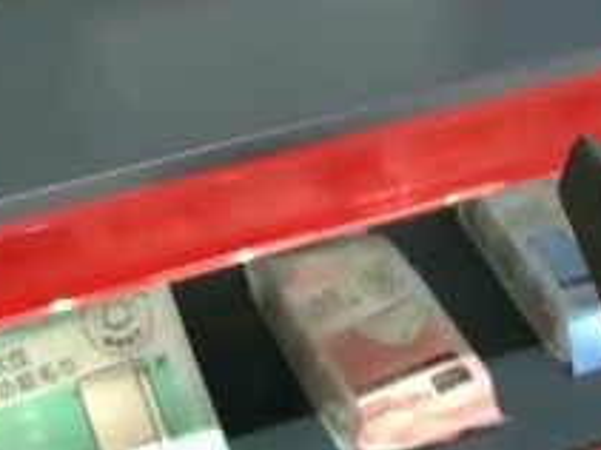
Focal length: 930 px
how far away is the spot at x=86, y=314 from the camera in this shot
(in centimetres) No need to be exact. roughly 67 centimetres
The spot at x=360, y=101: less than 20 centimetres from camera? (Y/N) N
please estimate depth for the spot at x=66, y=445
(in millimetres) roughly 657 millimetres
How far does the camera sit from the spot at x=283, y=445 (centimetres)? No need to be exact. roughly 74 centimetres
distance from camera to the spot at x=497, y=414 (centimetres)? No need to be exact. roughly 76 centimetres
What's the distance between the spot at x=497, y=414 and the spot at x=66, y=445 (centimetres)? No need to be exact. roughly 33 centimetres
